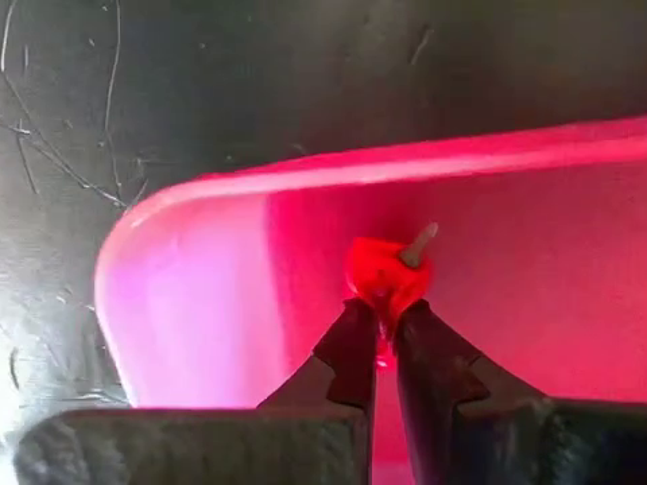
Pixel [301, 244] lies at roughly 12.6 centimetres from the camera.
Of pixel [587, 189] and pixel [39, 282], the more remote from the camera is pixel [39, 282].
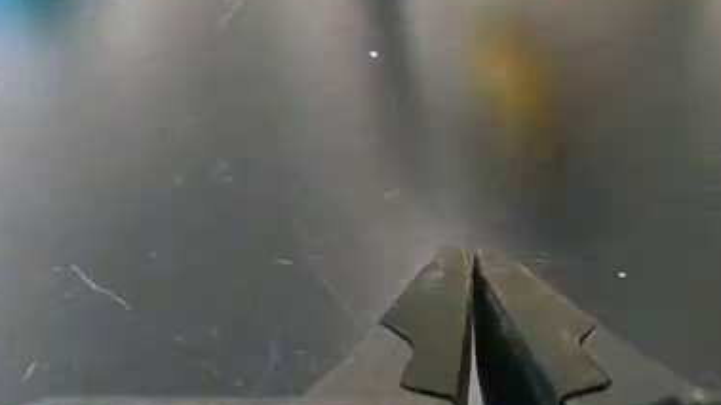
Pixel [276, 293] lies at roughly 22.0 centimetres from the camera.
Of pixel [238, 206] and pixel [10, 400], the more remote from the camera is pixel [238, 206].
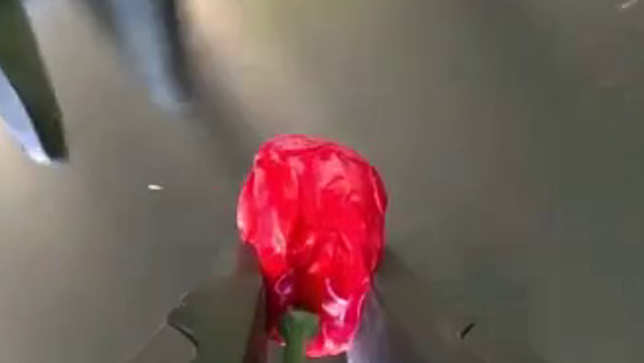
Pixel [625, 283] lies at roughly 19.4 centimetres from the camera.
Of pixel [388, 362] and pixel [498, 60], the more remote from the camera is pixel [498, 60].
